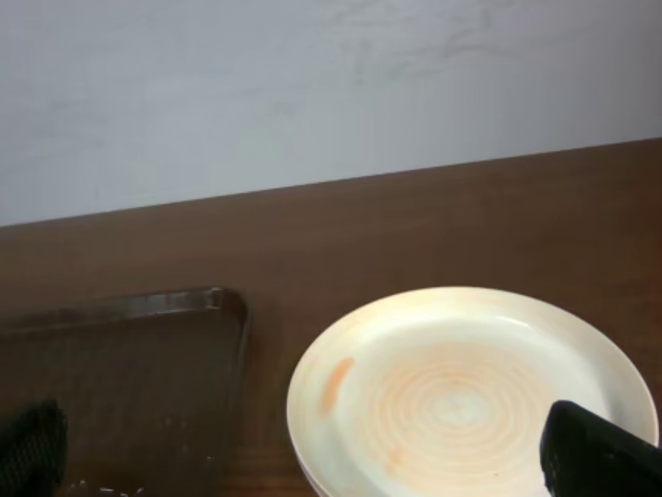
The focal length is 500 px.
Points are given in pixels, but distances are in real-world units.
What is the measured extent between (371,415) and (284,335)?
0.111m

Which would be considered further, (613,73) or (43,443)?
(613,73)

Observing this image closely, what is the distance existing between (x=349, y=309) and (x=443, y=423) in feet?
0.442

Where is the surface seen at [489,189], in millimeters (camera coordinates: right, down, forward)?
(169, -64, 545)

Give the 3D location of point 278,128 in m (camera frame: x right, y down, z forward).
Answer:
(-0.063, -0.143, 0.596)

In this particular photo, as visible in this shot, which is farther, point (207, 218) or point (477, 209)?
point (207, 218)

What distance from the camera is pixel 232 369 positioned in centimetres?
35.6

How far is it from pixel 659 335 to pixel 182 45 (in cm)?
51.8

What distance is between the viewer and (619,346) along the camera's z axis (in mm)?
328

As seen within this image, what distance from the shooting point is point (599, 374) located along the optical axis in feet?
0.949

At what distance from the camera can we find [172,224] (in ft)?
1.920

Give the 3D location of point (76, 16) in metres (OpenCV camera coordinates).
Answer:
(-0.282, -0.258, 0.531)

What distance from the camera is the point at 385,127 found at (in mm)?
595

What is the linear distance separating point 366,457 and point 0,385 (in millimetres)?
296

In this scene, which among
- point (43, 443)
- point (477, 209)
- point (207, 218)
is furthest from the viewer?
point (207, 218)

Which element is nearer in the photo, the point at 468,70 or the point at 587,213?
the point at 587,213

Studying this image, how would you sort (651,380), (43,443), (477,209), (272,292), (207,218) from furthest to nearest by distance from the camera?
(207,218)
(477,209)
(272,292)
(651,380)
(43,443)

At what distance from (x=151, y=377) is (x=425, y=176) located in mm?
383

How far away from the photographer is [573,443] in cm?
8.7

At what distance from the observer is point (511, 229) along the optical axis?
470 millimetres

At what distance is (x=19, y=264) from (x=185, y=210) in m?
0.200

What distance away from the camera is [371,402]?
0.302 m

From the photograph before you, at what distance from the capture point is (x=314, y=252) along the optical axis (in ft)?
1.589
